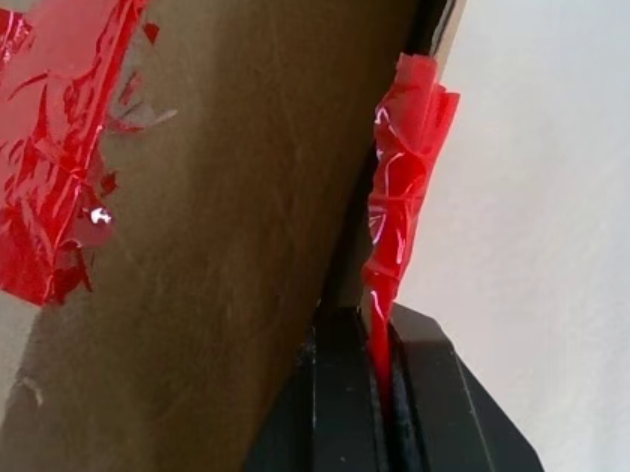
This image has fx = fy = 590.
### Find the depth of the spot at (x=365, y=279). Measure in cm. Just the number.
7.8

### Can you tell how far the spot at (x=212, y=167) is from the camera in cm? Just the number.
9.2

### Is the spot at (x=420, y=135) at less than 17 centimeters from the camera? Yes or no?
yes

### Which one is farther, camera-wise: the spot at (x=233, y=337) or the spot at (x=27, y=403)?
spot at (x=233, y=337)

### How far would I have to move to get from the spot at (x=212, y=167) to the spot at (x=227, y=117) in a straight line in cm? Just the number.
0.8

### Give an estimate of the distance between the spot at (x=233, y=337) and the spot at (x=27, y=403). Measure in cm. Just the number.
3.3

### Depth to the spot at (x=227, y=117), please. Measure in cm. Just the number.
9.3

